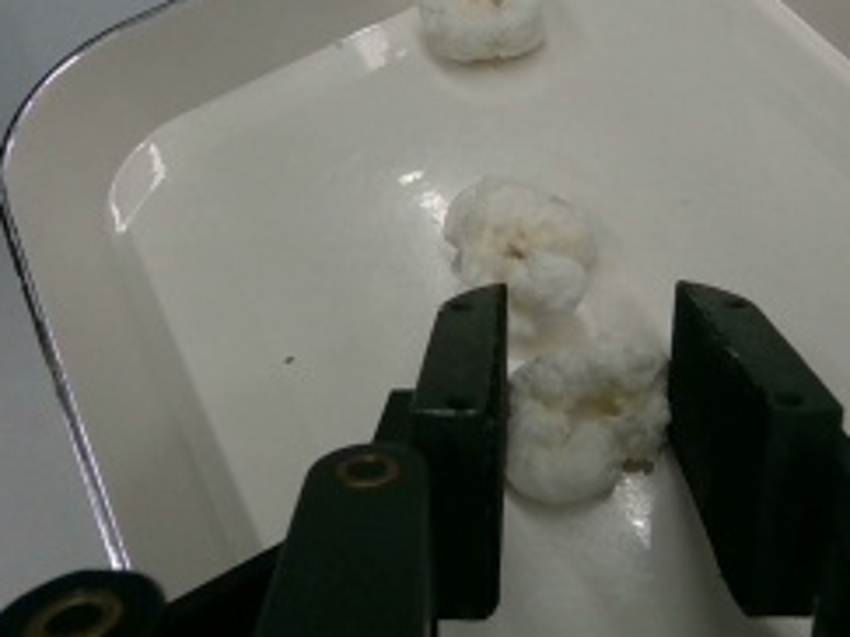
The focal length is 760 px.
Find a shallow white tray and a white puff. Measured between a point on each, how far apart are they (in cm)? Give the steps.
Shallow white tray: pixel (813, 148), depth ≈ 13.4 cm
White puff: pixel (480, 5), depth ≈ 14.3 cm
Difference in the image plane ≈ 6.6 cm
Depth difference = 14.3 - 13.4 = 0.9 cm
Straight-line distance = sqrt(difference in the image plane^2 + depth difference^2) = sqrt(6.6^2 + 0.9^2) = 6.7 cm
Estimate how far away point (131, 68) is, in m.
0.136
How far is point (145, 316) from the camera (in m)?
0.124
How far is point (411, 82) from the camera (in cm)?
14.6
